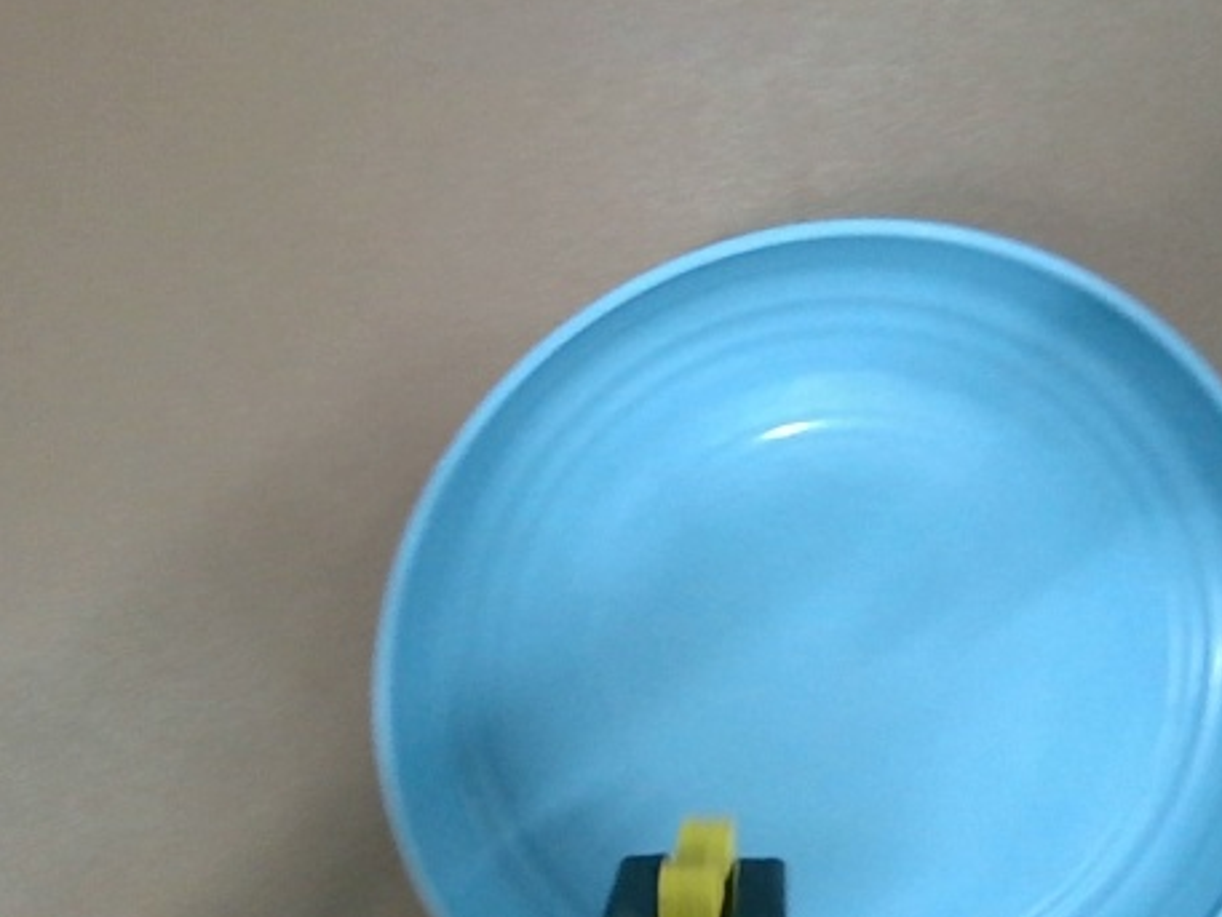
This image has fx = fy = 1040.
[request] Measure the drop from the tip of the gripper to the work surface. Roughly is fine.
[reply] 8 centimetres
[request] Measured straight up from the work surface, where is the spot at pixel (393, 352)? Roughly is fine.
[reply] 0 centimetres
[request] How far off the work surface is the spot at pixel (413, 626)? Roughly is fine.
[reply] 2 centimetres
